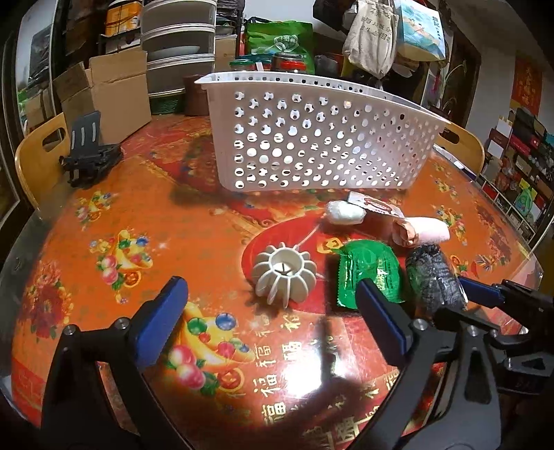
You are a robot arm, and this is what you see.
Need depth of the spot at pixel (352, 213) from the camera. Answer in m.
0.187

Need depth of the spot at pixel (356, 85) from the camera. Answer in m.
0.320

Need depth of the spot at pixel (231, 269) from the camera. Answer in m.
0.164

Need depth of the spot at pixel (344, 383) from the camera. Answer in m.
0.101

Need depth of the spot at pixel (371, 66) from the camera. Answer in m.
0.704

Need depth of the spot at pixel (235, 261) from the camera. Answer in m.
0.171

